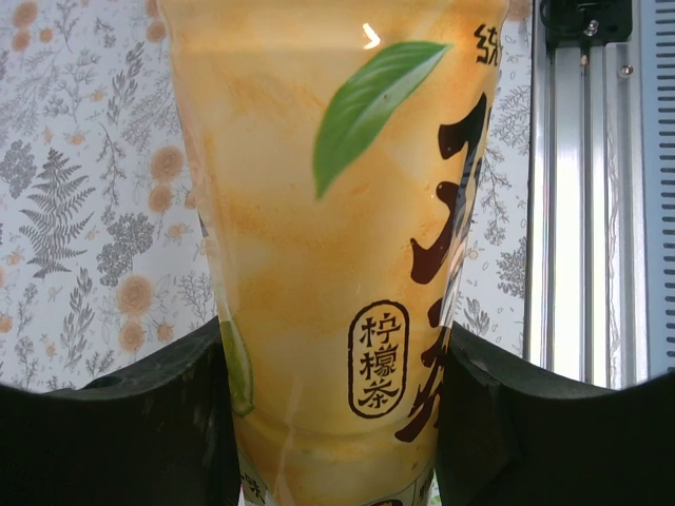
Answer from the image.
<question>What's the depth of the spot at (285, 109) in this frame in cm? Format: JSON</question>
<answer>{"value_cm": 5.6}</answer>
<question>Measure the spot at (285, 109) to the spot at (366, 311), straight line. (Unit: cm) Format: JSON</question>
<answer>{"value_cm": 3.4}</answer>
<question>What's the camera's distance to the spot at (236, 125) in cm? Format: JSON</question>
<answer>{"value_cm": 6.0}</answer>
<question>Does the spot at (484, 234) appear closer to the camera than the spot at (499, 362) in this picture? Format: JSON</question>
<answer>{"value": false}</answer>
